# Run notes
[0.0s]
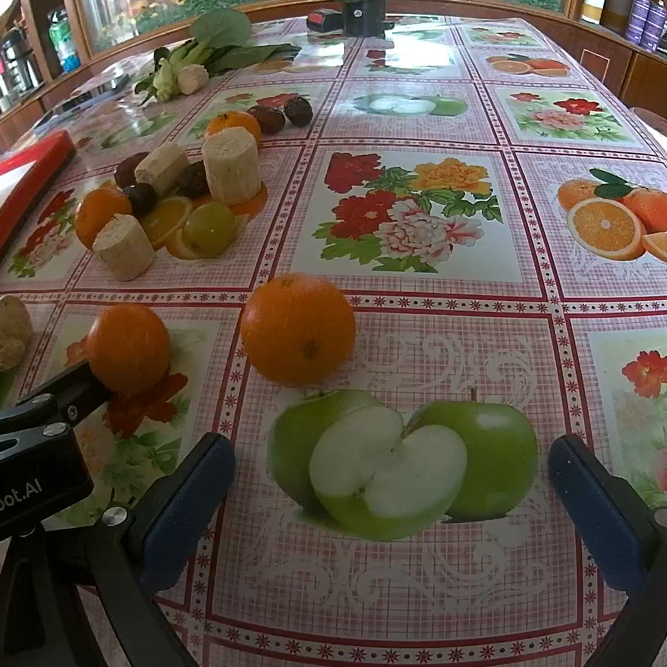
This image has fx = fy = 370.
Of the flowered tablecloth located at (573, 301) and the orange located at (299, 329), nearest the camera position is the orange.
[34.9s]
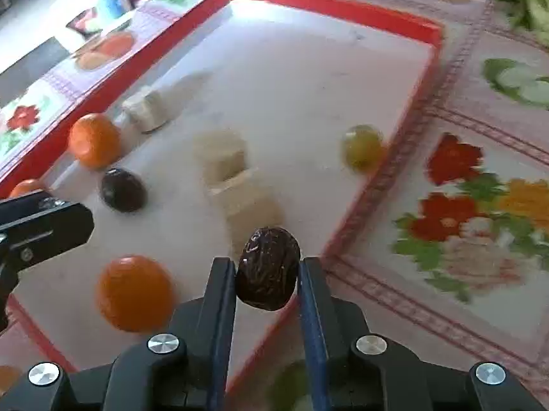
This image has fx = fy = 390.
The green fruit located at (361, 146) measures 2.3 cm across.
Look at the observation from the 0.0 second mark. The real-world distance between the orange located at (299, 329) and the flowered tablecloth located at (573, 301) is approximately 10.7 cm.
